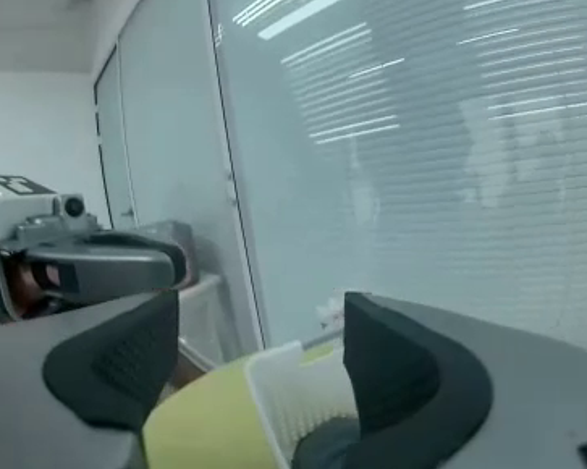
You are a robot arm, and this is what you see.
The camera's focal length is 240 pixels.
Where along the depth axis is the spot at pixel 288,109, counting from the camera (meters)?
0.629 m

camera distance: the spot at pixel 348,230 less than the spot at pixel 233,241? Write 1 for yes and 0 for no.
1

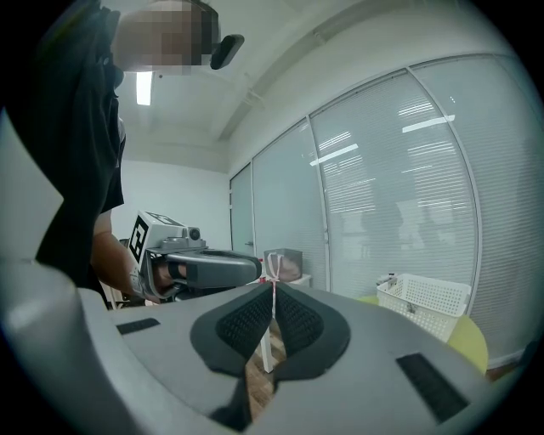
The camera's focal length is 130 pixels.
Where along the depth axis is the spot at pixel 215,212, counting from the camera (meters)?
2.465 m

camera distance: the spot at pixel 255,277 less than the spot at pixel 270,144? Write 1 for yes and 0 for no.
1

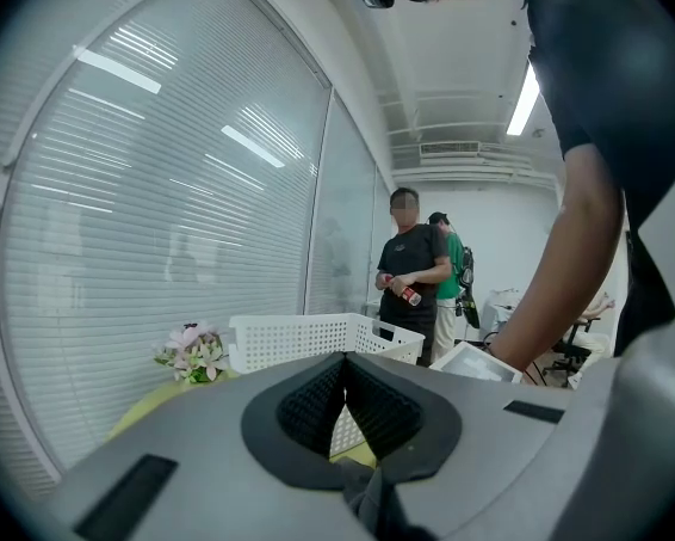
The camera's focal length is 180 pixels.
Where along the depth axis is the spot at pixel 296,161, counting from the camera (meters)?
0.779 m

camera distance: the spot at pixel 320,278 less than the spot at pixel 422,136? Write 1 for yes and 0 for no.
1

